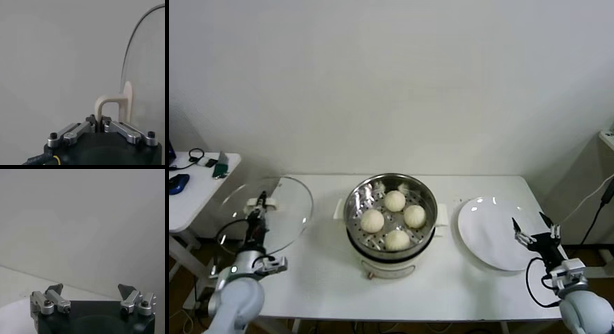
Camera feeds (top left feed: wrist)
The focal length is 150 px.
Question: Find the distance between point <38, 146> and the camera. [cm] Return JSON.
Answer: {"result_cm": 64.5}

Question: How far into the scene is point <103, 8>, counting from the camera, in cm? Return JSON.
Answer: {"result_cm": 47.7}

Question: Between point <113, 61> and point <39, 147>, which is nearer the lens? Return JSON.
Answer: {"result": "point <113, 61>"}

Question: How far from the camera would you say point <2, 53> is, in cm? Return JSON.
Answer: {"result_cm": 55.8}

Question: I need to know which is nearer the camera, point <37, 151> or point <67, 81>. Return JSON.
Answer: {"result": "point <67, 81>"}

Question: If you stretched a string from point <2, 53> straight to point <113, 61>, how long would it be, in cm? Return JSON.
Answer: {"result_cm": 40.8}

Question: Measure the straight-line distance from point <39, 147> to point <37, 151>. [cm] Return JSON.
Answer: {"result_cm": 2.4}

